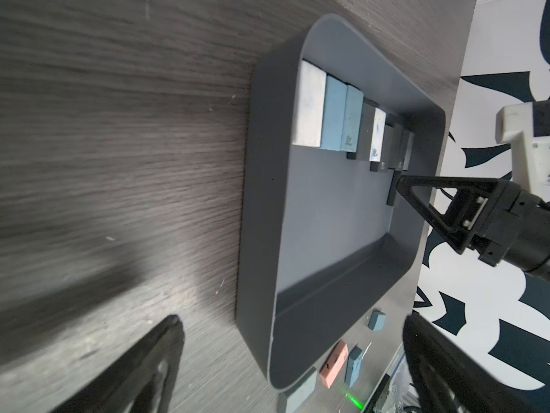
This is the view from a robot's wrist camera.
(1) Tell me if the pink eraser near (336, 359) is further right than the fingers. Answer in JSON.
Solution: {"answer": true}
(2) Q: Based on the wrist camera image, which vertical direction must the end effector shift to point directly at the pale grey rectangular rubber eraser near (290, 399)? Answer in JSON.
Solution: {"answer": "down"}
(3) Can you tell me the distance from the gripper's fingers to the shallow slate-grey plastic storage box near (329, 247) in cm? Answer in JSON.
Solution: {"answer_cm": 12.4}
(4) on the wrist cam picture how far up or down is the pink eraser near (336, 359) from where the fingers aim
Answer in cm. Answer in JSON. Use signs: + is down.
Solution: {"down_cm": 19.5}
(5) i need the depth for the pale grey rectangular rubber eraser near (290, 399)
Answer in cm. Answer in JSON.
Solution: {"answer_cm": 21.1}
